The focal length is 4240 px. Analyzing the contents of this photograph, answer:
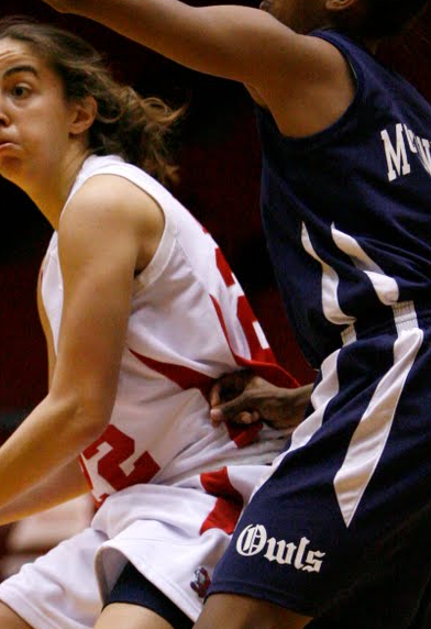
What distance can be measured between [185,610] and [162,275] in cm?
62

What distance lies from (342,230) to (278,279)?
294mm

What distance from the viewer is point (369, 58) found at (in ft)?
20.3

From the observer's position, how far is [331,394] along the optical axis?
5.96 meters

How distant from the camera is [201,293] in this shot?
6580mm

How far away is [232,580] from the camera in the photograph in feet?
19.0

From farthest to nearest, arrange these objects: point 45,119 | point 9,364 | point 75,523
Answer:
1. point 9,364
2. point 75,523
3. point 45,119

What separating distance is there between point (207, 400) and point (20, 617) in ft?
1.62

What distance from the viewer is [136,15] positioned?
5.65 m

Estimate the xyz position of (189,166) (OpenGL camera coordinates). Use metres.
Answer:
(-0.19, 1.12, -32.01)

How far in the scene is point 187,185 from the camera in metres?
31.2

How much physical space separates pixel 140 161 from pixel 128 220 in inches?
25.1

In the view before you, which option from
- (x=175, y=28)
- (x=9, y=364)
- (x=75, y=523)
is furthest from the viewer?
(x=9, y=364)

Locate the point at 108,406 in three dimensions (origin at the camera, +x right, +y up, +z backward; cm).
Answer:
(-16, -13, -622)

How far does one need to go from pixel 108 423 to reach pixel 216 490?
0.23 meters

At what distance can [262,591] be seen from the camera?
5.74m

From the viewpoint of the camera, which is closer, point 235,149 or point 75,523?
point 75,523

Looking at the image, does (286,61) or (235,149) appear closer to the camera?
(286,61)

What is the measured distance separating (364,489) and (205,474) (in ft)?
2.57

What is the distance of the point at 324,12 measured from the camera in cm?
630

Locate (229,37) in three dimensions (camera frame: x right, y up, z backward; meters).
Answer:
(0.02, 0.37, -5.73)

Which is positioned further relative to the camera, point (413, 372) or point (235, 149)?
point (235, 149)

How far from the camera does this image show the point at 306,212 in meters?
6.02
